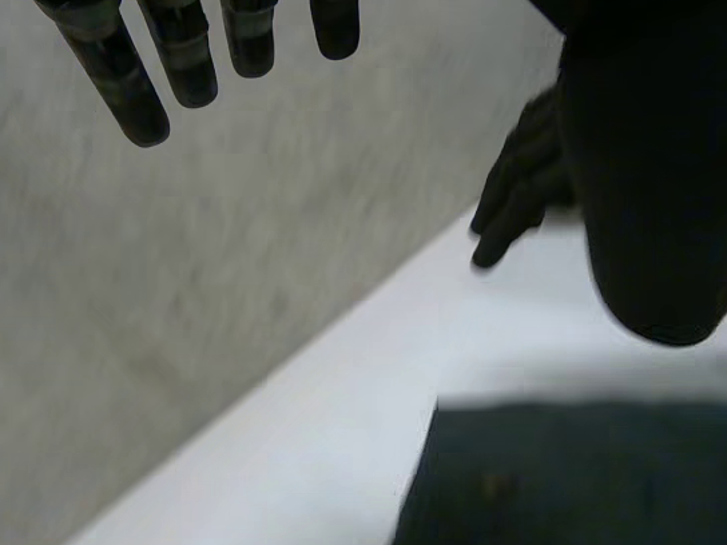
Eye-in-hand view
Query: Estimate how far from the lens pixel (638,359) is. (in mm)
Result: Roughly 372 millimeters
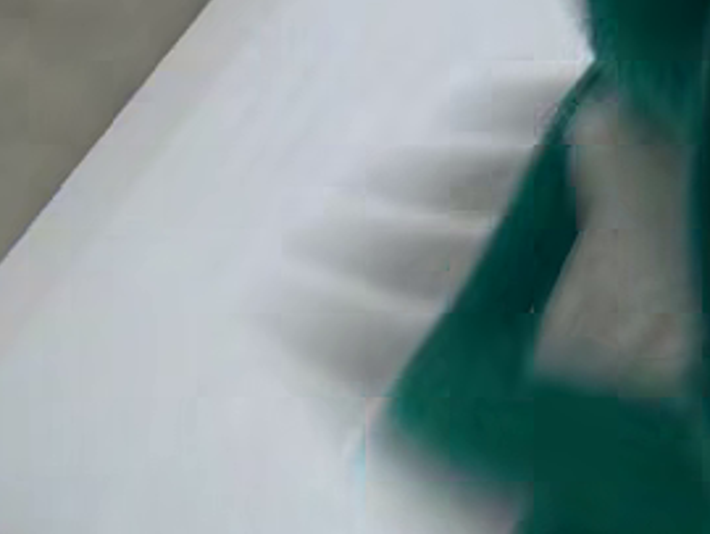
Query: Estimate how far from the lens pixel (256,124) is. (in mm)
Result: Roughly 384 millimeters
